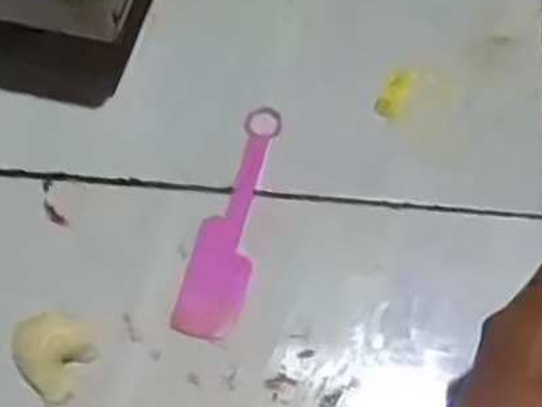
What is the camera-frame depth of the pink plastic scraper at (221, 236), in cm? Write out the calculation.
Edge pixels: (273, 109), (197, 339)
Real size parallel to the image plane ≈ 17.7 cm
Apparent size = √((273 - 197)² + (339 - 109)²) = 242 px
Focal length ≈ 790 px
Depth = focal length × real size / apparent size = 790 × 17.7 / 242 = 57.8 cm
